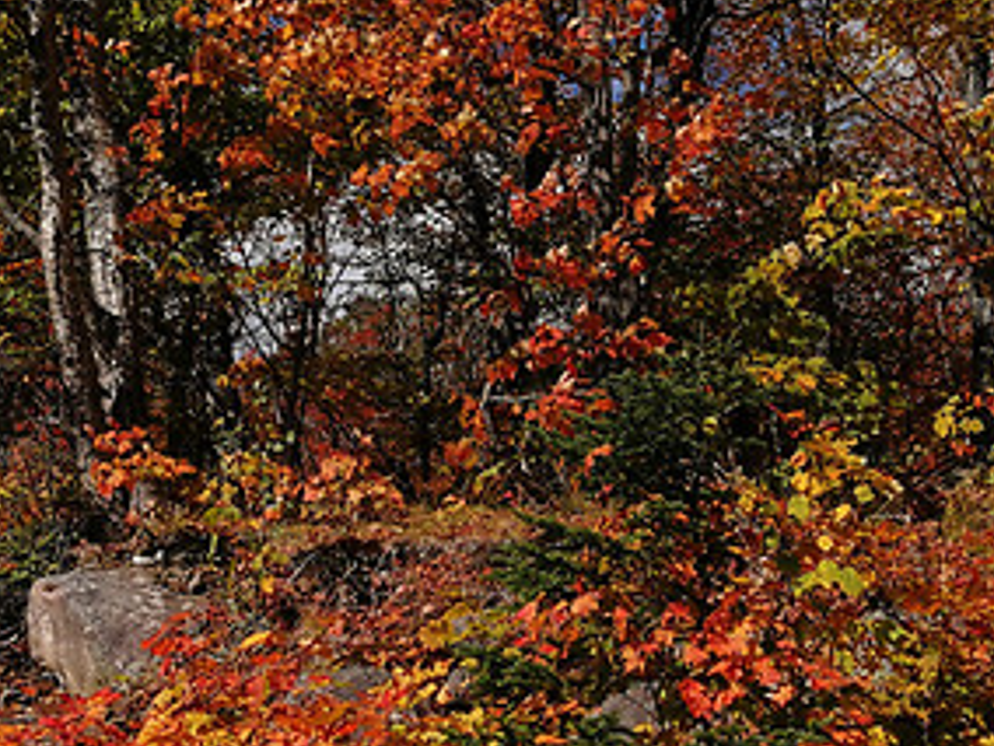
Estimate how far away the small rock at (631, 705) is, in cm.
501.6
